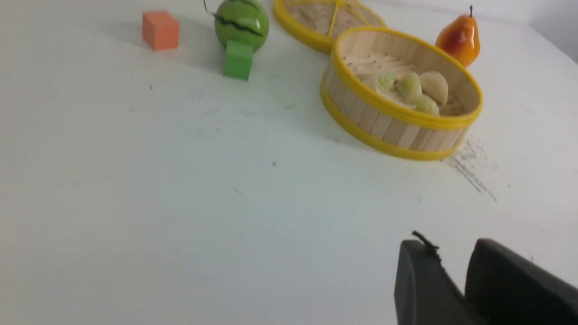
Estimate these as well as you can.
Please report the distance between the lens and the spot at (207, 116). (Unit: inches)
19.3 inches
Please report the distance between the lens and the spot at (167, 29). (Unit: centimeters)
54.5 centimeters
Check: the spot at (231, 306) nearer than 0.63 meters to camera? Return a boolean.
True
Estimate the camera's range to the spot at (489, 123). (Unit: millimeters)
672 millimeters
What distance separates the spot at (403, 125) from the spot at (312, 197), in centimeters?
15.7 centimeters
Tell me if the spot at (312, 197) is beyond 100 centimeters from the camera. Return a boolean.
False
